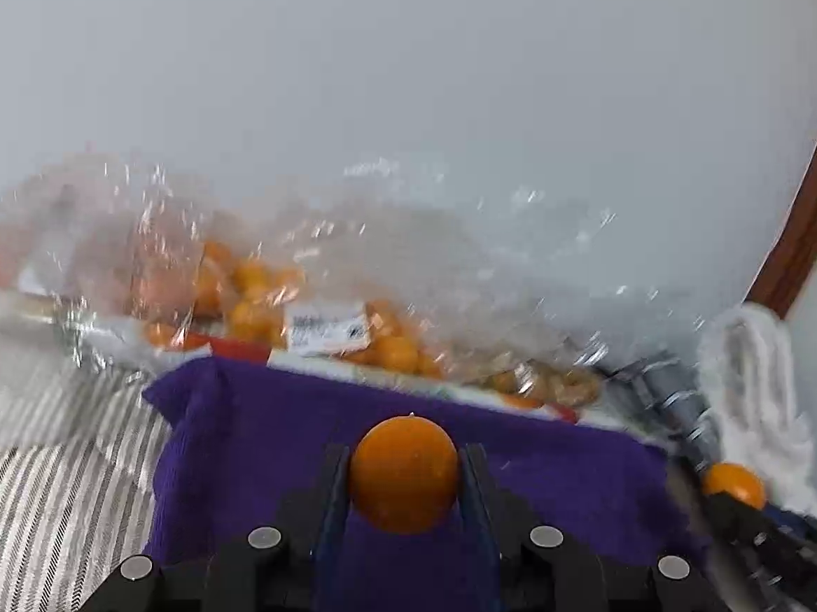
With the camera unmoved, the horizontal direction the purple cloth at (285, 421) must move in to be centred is right.
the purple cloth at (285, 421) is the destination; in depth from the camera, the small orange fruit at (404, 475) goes farther
